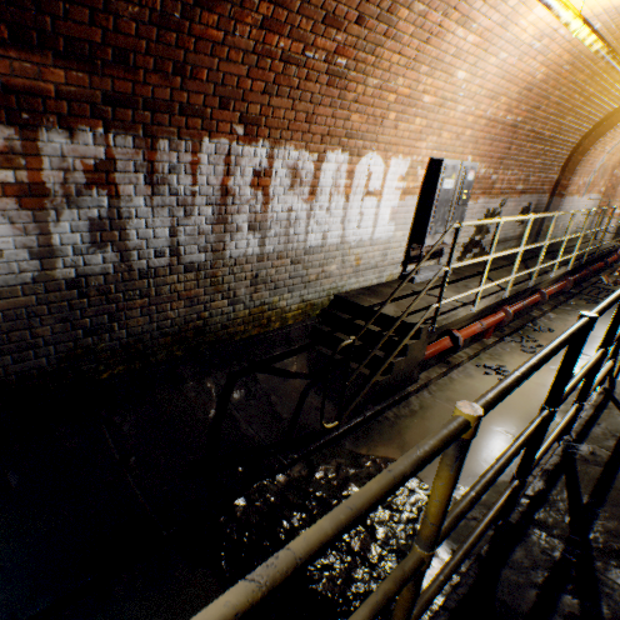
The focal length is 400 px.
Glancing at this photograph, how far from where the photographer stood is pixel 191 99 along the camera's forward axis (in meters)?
3.37

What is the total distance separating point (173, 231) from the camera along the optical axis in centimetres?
370

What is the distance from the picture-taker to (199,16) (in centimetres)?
304

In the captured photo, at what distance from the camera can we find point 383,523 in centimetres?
326

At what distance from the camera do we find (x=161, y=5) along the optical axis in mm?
2834

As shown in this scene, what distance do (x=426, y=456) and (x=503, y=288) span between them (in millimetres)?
7063

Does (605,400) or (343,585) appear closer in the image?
(343,585)

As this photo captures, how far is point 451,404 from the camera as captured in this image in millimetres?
5330

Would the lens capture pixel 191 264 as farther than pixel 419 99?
No

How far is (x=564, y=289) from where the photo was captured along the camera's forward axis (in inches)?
409

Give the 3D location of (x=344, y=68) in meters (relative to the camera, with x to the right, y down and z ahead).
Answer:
(0.33, -2.46, 4.30)

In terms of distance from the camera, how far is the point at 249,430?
4019mm

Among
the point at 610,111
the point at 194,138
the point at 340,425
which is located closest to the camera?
the point at 194,138

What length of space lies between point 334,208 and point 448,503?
4.53 m

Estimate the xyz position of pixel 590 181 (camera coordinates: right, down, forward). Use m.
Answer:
(8.92, -4.05, 13.95)

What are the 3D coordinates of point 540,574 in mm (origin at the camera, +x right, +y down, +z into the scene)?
(1142, 1322, 2031)

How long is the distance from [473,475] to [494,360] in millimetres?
3106

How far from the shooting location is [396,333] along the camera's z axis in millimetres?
5228

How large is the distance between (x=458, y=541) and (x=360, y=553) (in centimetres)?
91

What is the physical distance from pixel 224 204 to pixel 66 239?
1523 mm

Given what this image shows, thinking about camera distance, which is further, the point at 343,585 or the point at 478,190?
the point at 478,190

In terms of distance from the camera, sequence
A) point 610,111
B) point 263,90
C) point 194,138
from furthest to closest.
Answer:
point 610,111, point 263,90, point 194,138

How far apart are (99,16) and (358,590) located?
13.8ft
